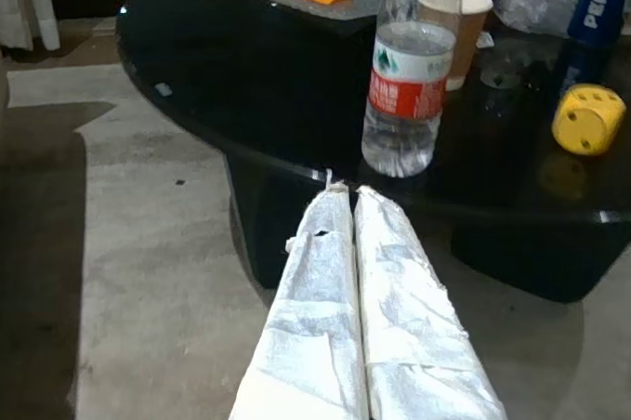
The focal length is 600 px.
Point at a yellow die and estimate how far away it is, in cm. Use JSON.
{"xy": [587, 119], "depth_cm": 56.4}
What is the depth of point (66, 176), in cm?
126.2
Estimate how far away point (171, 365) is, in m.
0.910
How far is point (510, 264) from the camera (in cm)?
103.7
